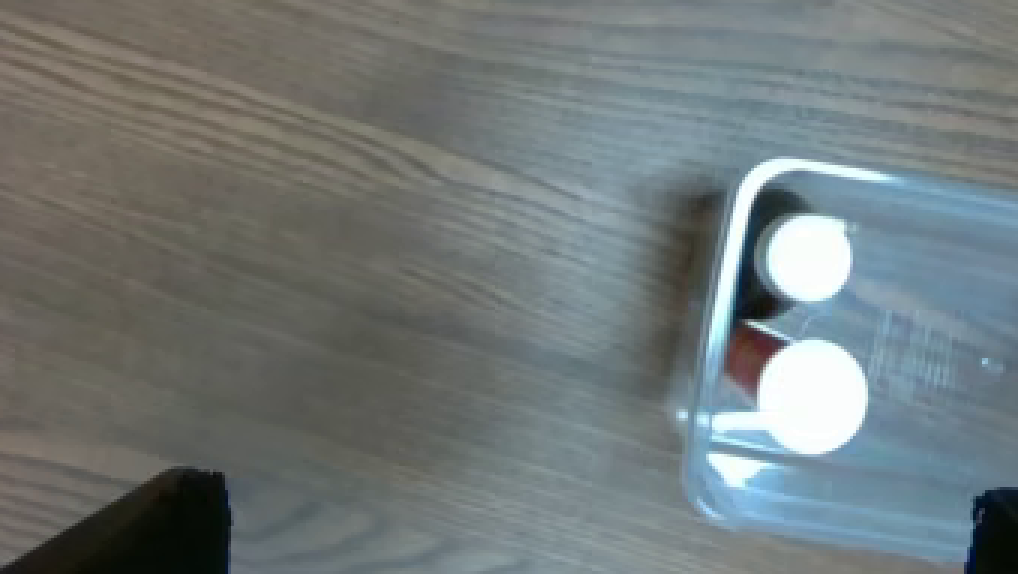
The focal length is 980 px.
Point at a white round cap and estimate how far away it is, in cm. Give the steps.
Position in the image: (815, 389)
Edges: (812, 341), (812, 452)
Size in pixels = 452 - 341 = 111 px
True size: about 3.4 cm
Depth = focal length * true size / size in pixels = 980 * 3.4 / 111 = 30.0 cm
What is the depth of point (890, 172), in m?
0.452
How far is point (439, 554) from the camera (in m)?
0.420
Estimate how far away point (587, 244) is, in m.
0.434
